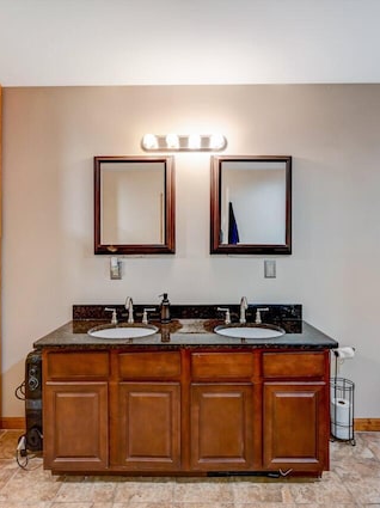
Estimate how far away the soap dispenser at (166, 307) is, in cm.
269.0
